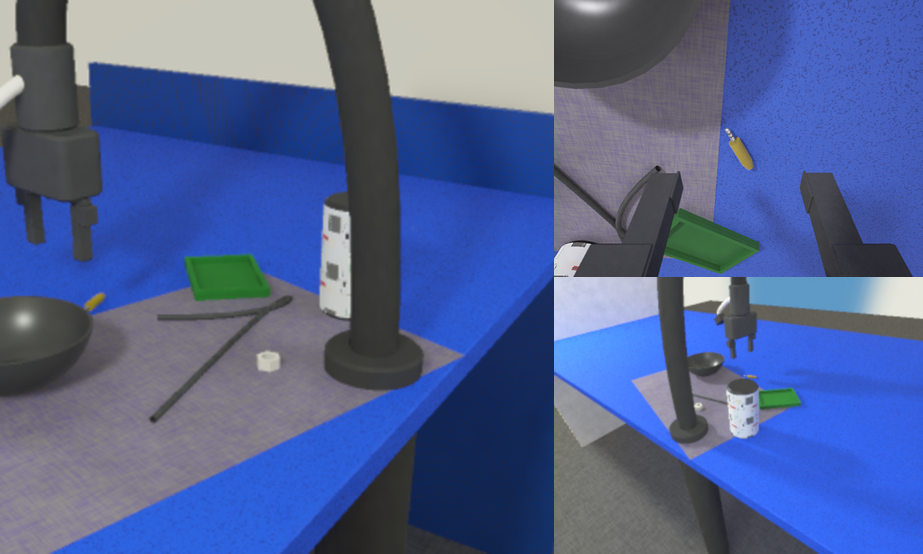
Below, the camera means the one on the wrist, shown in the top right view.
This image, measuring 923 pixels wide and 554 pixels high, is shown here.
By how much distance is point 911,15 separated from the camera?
0.139 meters

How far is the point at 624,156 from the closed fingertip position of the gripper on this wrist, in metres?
0.135

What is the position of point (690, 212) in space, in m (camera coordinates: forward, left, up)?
(0.258, 0.053, -0.081)

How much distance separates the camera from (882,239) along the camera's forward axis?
0.946 feet

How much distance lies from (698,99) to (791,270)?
11.71 inches

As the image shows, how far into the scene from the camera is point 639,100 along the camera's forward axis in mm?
175

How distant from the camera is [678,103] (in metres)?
0.176

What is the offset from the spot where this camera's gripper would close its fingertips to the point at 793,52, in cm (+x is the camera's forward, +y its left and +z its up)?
(3.1, -3.4, 7.7)

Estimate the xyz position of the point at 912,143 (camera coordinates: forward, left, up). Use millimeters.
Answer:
(197, -145, -4)

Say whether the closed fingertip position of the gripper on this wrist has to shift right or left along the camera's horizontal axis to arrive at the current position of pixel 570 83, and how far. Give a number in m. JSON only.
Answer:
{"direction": "left", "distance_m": 0.083}

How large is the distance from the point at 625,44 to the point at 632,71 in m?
0.026

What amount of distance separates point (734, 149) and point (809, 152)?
0.066 meters

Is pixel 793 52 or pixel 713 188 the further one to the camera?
pixel 713 188

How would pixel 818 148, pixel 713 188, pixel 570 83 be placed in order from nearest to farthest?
1. pixel 570 83
2. pixel 818 148
3. pixel 713 188

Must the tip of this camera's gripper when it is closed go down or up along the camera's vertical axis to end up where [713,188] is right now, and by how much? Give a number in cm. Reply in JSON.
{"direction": "down", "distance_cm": 2.9}

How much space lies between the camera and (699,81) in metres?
0.165

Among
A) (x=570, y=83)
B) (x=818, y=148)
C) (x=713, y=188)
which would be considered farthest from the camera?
(x=713, y=188)

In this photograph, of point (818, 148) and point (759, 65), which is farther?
point (818, 148)

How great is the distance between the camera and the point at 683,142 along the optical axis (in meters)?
0.199

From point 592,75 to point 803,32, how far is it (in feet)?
0.399

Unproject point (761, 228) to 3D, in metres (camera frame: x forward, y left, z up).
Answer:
(0.277, -0.027, -0.106)

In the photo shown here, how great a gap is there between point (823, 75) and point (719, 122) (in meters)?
0.083

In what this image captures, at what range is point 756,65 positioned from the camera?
15.8 centimetres

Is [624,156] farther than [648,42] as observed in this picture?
Yes

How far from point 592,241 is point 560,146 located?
0.159m

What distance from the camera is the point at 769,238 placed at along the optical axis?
0.948ft

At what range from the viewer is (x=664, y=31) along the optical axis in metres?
0.112
